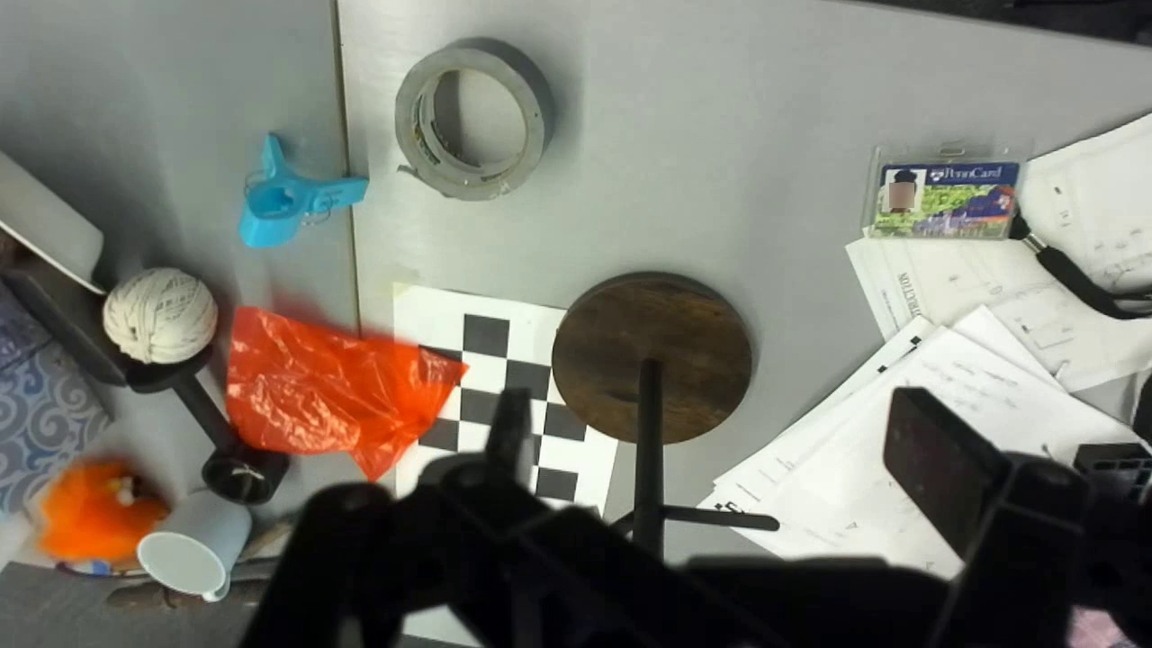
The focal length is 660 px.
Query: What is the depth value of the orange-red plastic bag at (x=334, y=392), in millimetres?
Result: About 595 millimetres from the camera.
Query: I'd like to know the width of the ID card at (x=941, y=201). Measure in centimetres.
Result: Probably around 5.2 centimetres.
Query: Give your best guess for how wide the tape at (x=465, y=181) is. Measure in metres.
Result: Best guess: 0.106 metres.
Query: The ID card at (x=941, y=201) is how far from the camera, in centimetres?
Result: Somewhere near 46.6 centimetres.
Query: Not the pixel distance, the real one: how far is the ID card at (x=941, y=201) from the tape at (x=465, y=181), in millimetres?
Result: I get 335 millimetres.
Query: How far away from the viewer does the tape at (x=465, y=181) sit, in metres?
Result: 0.463 metres or so.
